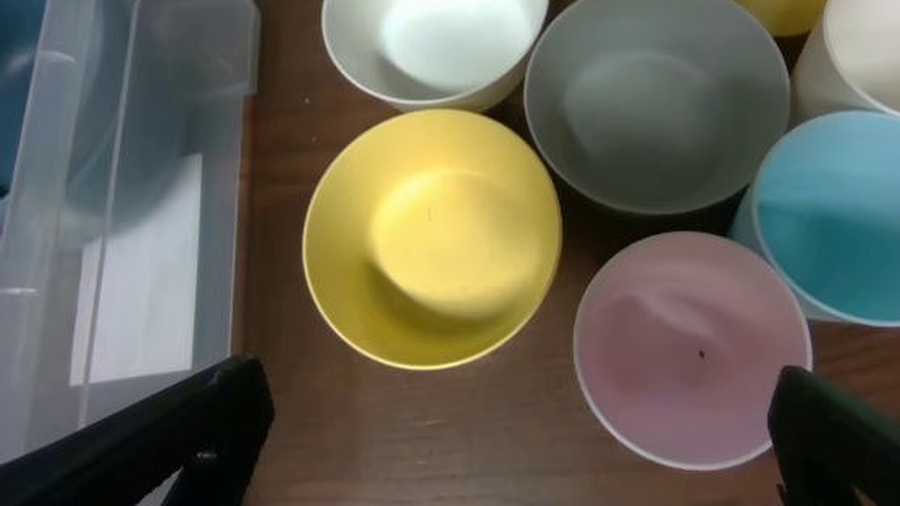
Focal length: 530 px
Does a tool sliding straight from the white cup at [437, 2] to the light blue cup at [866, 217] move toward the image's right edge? yes
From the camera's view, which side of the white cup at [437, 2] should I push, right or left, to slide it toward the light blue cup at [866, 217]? left
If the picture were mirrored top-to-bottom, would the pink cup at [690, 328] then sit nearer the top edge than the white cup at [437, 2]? yes
